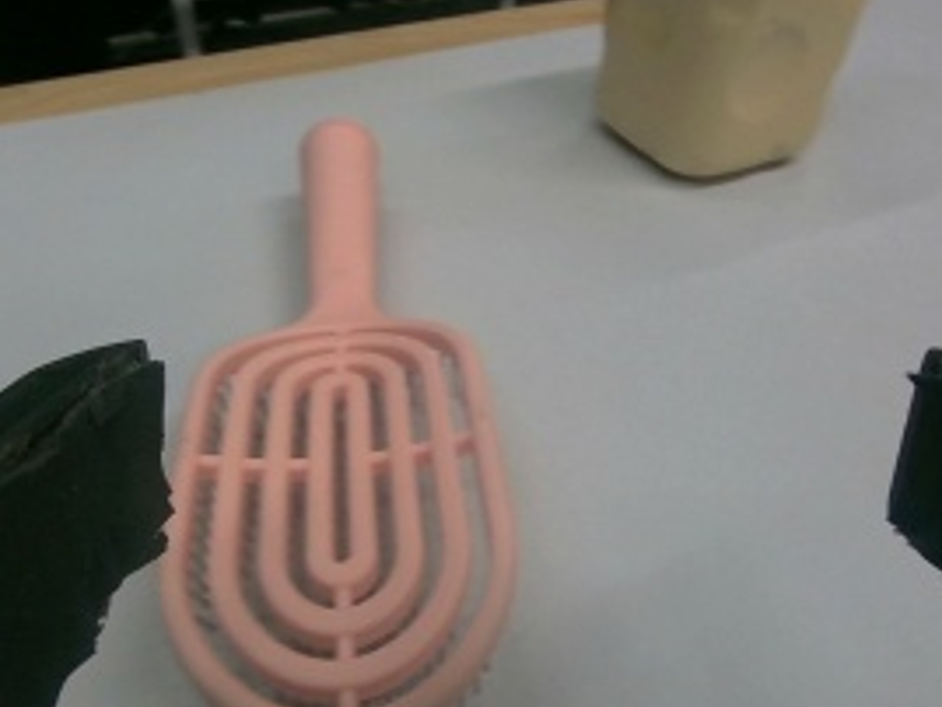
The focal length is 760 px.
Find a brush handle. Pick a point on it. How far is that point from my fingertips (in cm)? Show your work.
Where the fingertips would meet: pixel (524, 391), depth ≈ 11.2 cm
Brush handle: pixel (337, 148), depth ≈ 27.0 cm
Ahead = object depth - fingertip depth = 27.0 - 11.2 = 15.8 cm
Right of the fingertips ≈ -5.1 cm
Down from the fingertips ≈ -7.7 cm
Total distance = √(ahead² + right² + down²) = √(15.8² + (-5.1)² + (-7.7)²) = 18.3 cm
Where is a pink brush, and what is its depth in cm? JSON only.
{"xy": [337, 575], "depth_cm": 14.7}
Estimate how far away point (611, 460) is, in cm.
21.4
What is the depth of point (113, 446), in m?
0.078
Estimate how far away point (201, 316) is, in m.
0.254
